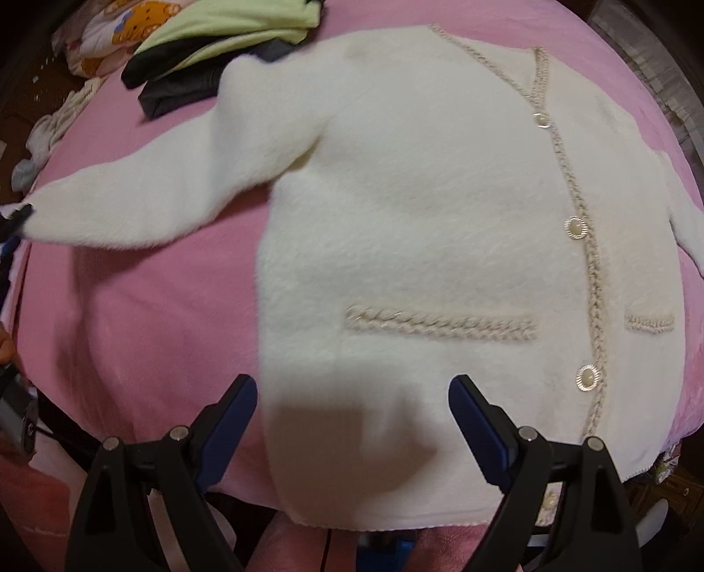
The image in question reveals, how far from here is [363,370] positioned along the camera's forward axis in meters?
0.186

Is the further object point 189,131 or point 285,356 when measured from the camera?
point 189,131

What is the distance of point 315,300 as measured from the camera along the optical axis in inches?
7.46

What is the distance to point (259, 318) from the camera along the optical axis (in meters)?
0.192

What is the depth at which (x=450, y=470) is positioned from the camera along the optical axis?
0.577ft

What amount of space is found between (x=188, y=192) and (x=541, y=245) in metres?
0.319

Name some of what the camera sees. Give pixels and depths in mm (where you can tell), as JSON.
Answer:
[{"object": "cartoon-print pillow", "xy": [118, 31]}, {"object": "fluffy white cardigan", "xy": [418, 198], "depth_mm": 191}, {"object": "pink bed cover", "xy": [132, 307], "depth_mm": 206}]

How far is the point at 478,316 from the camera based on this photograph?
7.11 inches

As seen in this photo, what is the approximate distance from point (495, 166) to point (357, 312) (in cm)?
17.2

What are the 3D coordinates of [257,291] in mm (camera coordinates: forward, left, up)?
(193, 72, 9)

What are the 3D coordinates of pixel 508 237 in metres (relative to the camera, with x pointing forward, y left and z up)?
(0.182, -0.122, 0.051)

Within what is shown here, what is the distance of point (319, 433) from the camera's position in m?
0.185

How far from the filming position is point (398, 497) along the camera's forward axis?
17.9 cm

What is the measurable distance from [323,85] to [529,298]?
10.75 inches

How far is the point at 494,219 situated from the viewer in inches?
7.26

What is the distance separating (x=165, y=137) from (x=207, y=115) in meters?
0.064

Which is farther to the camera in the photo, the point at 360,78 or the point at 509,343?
the point at 360,78
